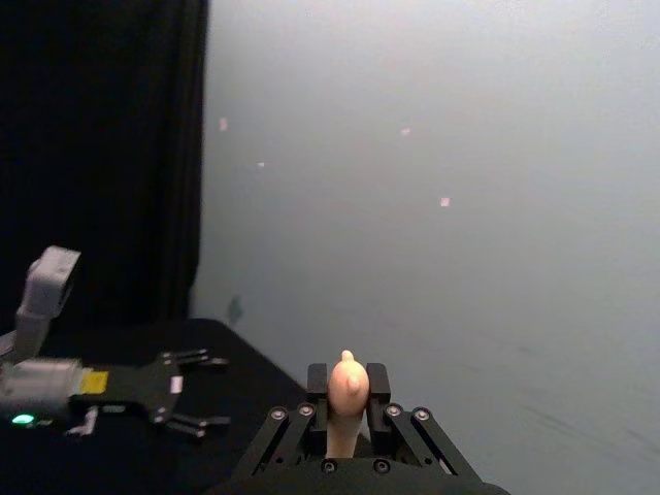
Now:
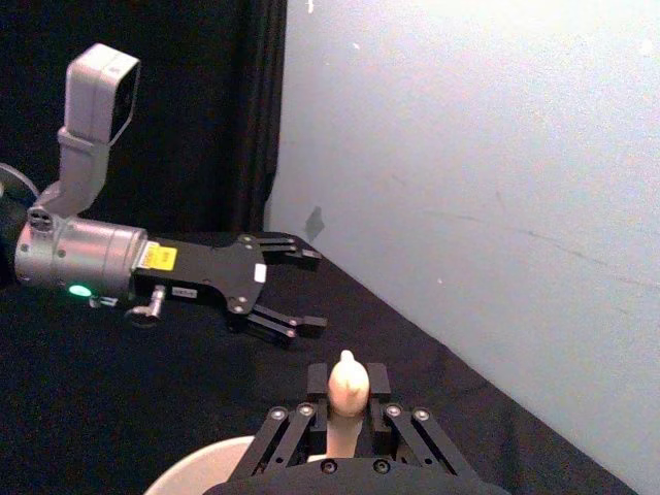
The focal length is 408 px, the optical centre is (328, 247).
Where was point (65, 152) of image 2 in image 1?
[21, 323]
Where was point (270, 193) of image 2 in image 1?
[194, 280]
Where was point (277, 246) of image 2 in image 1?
[192, 358]
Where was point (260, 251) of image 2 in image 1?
[177, 364]
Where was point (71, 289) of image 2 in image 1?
[14, 419]
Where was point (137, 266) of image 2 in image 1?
[74, 393]
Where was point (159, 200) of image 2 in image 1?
[84, 295]
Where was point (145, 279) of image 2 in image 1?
[81, 403]
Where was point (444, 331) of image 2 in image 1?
hidden
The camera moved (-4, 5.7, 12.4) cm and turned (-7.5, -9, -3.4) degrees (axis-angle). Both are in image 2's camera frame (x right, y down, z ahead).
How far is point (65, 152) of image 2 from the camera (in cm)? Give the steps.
In image 1: (21, 323)
Lens distortion: small
With the camera's turn undone = (21, 323) rotated by (7.5, 9, 3.4) degrees = (112, 250)
Disparity in y = 250 - 152 = 98 px
Pixels from centre = 250 - 247 = 3 px
Depth = (focal length * move down - pixels from centre * move ahead) / disparity = (408 * 5.7 - 3 * 12.4) / 98 = (2325.6 - 37.2) / 98 = 2288.4 / 98 = 23.4 cm
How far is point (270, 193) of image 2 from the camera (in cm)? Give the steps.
In image 1: (194, 280)
Lens distortion: small
With the camera's turn undone = (194, 280) rotated by (7.5, 9, 3.4) degrees = (262, 220)
Disparity in y = 220 - 193 = 27 px
Pixels from centre = 220 - 247 = -27 px
Depth = (focal length * move down - pixels from centre * move ahead) / disparity = (408 * 5.7 - (-27) * 12.4) / 27 = (2325.6 - (-334.8)) / 27 = 2660.4 / 27 = 98.5 cm
